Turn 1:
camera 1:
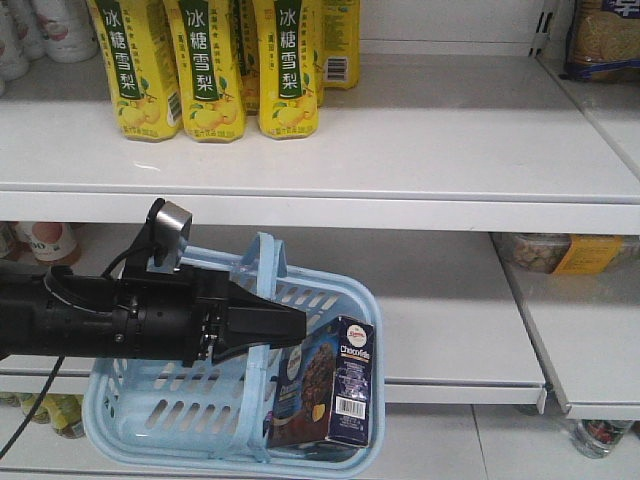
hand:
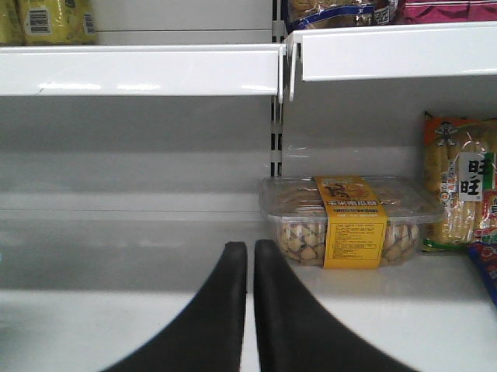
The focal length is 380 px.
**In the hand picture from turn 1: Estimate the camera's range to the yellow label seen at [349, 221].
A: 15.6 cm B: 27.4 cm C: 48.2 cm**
C

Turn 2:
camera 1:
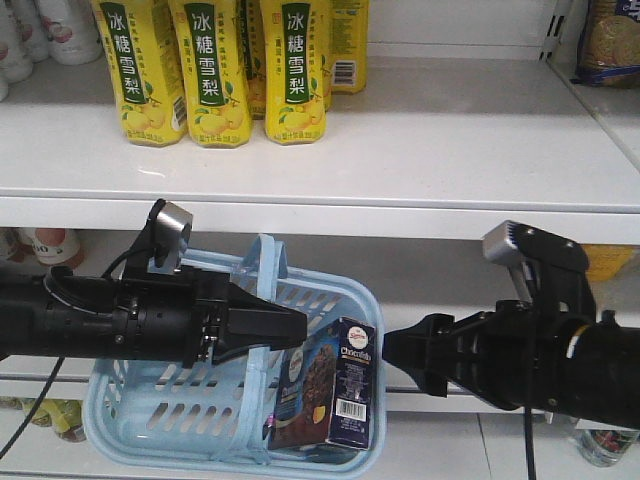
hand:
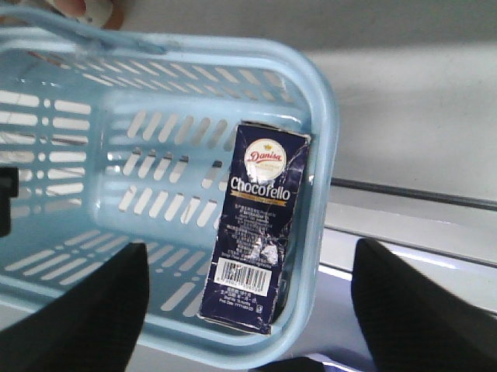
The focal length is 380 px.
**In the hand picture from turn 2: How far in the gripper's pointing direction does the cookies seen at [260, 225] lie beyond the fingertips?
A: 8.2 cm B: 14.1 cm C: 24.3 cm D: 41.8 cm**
A

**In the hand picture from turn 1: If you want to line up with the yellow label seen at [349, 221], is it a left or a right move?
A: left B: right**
B

